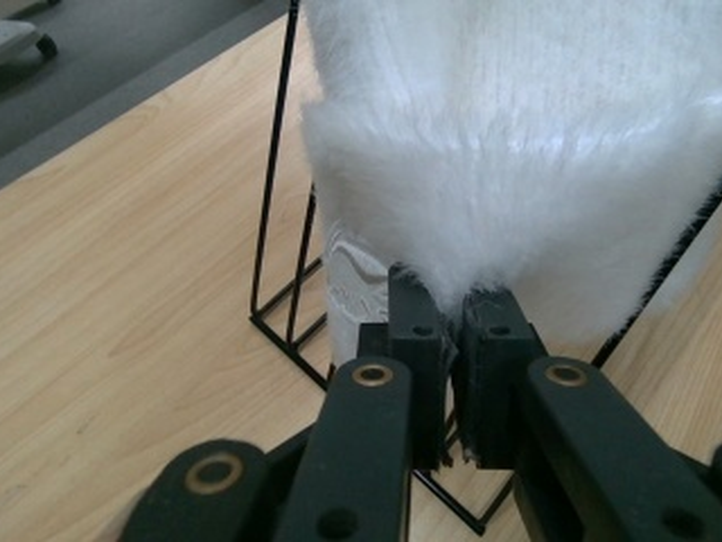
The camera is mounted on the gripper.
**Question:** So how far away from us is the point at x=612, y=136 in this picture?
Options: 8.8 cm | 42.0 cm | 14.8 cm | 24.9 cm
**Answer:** 8.8 cm

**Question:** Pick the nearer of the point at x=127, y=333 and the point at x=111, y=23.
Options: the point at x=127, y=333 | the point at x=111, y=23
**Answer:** the point at x=127, y=333

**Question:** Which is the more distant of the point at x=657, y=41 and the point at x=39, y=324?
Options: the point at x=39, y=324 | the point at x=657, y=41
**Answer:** the point at x=39, y=324

